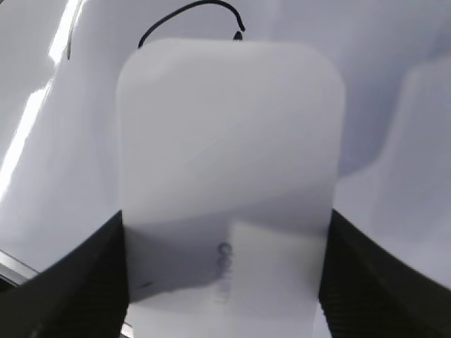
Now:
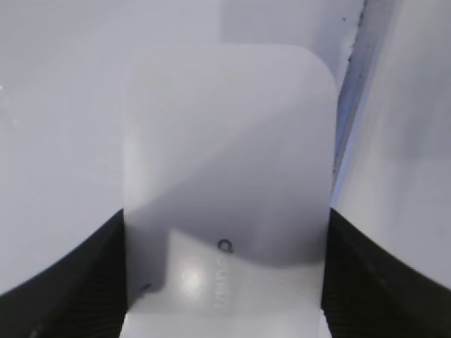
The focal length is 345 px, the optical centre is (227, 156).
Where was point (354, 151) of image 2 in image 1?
out of view
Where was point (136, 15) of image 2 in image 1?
out of view
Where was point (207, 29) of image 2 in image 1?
out of view
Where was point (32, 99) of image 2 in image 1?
[292, 34]
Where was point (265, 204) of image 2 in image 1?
out of view
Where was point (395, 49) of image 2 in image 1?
out of view
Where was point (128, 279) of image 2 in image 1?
on the gripper
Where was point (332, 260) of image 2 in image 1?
on the gripper
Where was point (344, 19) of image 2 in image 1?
out of view
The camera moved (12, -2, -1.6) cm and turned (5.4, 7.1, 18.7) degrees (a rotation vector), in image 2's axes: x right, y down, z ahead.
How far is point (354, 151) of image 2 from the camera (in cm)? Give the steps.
Match in image 1: out of view, so can't triangulate
Depth ≈ 25.1 cm
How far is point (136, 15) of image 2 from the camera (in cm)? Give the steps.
Match in image 1: out of view, so can't triangulate
Depth ≈ 22.5 cm
